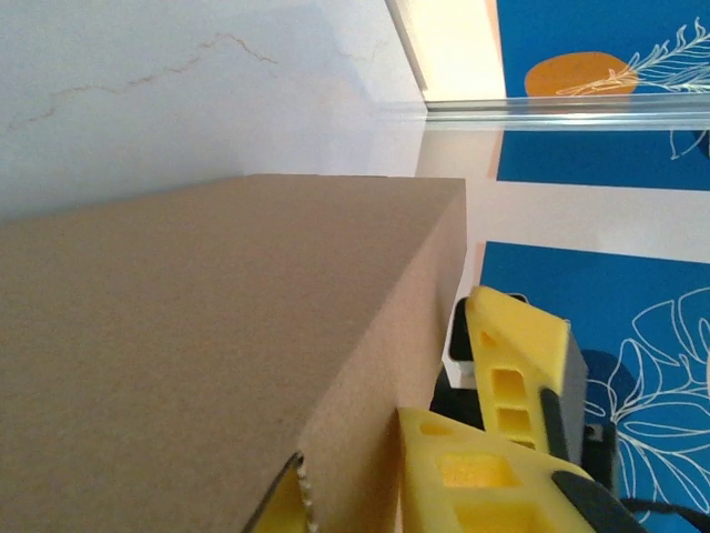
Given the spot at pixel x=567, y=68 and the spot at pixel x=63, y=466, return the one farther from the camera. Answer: the spot at pixel x=567, y=68
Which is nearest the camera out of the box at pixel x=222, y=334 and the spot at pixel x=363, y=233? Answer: the box at pixel x=222, y=334
